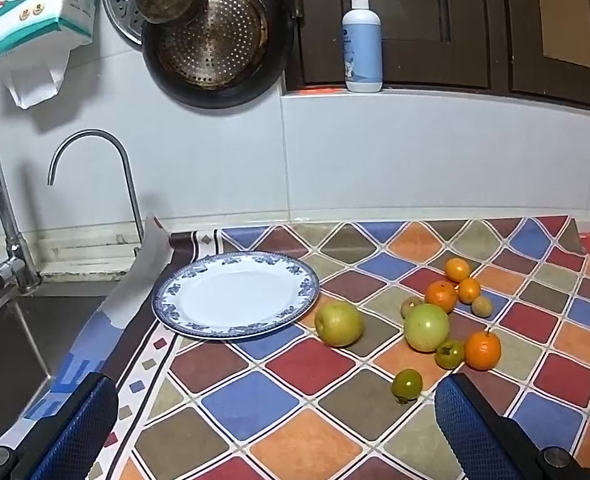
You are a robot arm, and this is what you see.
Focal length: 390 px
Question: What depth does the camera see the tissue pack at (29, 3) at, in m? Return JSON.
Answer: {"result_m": 0.383}

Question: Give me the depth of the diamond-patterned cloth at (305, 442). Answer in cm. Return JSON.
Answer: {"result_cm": 28.3}

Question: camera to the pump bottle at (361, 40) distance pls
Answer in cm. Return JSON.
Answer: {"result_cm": 52.3}

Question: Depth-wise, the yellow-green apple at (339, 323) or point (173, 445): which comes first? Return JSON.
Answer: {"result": "point (173, 445)"}

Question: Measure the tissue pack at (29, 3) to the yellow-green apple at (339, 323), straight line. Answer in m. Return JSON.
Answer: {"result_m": 0.609}

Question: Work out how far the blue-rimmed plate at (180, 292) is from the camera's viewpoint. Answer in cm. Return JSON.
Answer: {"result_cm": 50.6}

